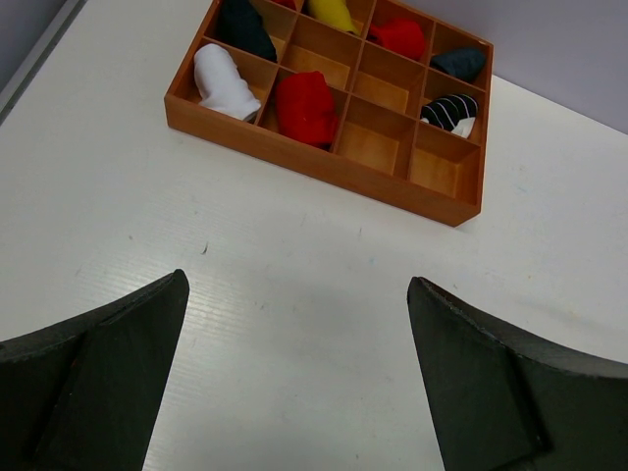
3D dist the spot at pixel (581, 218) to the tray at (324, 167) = 375 millimetres
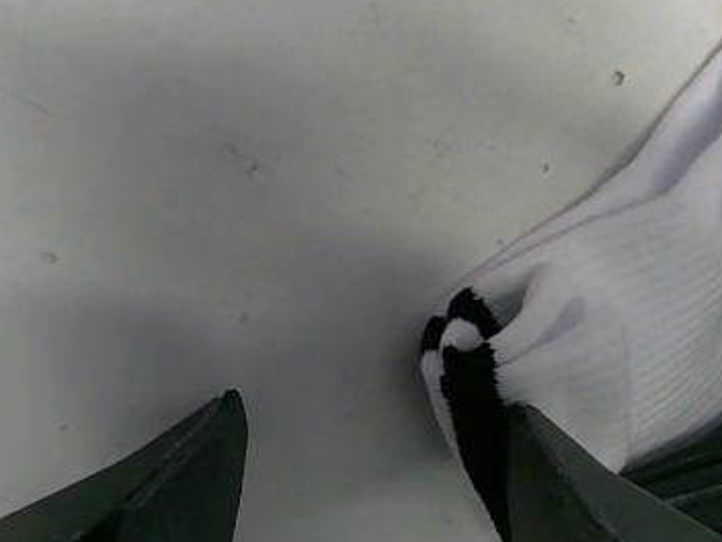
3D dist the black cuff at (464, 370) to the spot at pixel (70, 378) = 72 millimetres
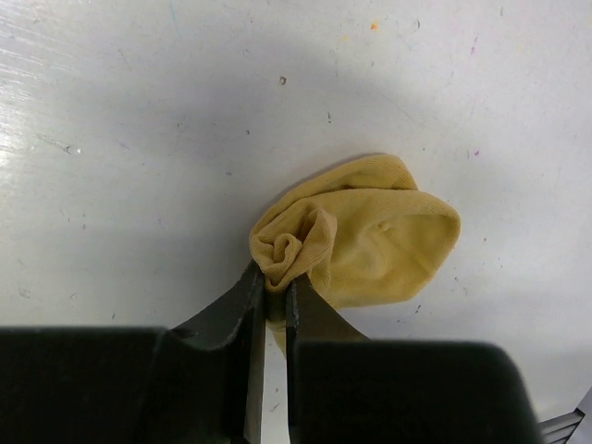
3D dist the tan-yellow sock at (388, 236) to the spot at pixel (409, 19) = 94 millimetres
